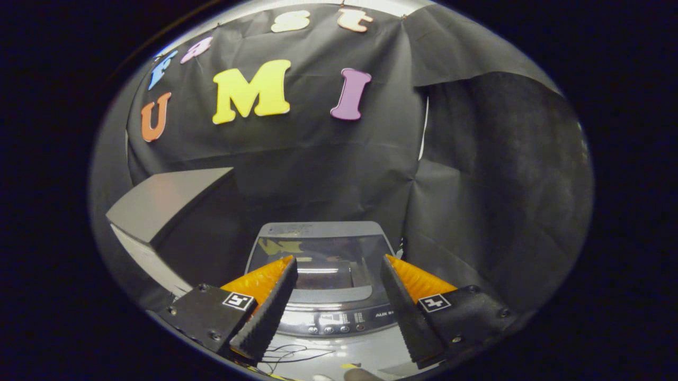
The front-to-back separation from pixel (420, 308) back to pixel (227, 87) is 381 mm.
Judging by eye, pixel (301, 105) is 608 mm from the camera.
Between pixel (466, 106) and pixel (215, 225), the one that lies farther from the camera is pixel (466, 106).
